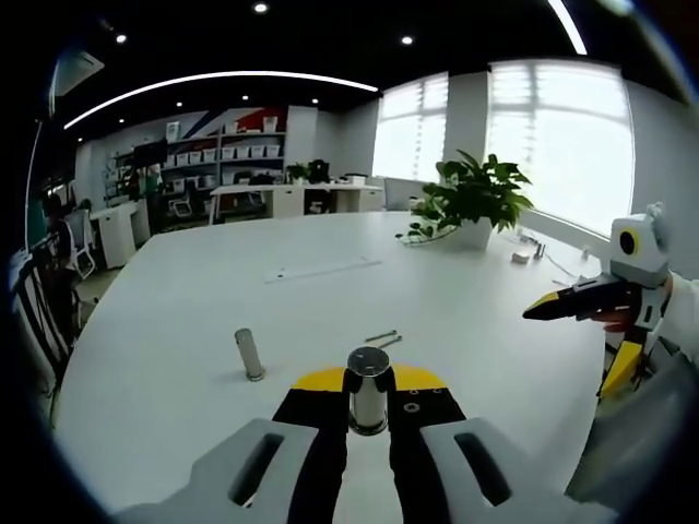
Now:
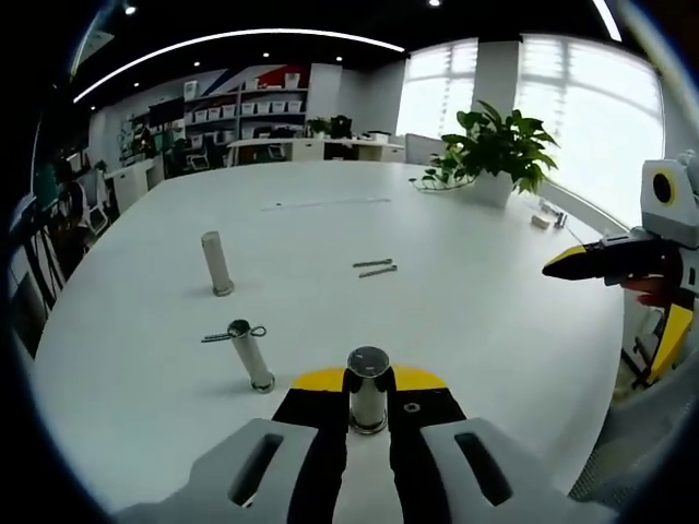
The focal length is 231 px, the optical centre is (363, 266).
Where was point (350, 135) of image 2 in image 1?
[328, 180]
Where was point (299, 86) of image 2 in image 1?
[277, 130]
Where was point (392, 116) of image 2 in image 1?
[368, 157]
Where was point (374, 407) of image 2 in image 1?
moved
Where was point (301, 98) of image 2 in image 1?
[279, 142]
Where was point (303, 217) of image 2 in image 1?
[307, 289]
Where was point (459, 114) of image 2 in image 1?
[438, 164]
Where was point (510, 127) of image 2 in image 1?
[487, 171]
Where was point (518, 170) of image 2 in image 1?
[496, 214]
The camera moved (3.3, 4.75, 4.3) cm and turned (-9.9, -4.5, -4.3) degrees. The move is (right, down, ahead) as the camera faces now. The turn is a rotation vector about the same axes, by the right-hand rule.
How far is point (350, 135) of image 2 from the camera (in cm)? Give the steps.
Match in image 1: (328, 180)
Lens distortion: too large to triangulate
Depth ≈ 322.3 cm
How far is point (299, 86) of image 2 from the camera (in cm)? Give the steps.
Match in image 1: (277, 130)
Lens distortion: too large to triangulate
Depth ≈ 380.3 cm
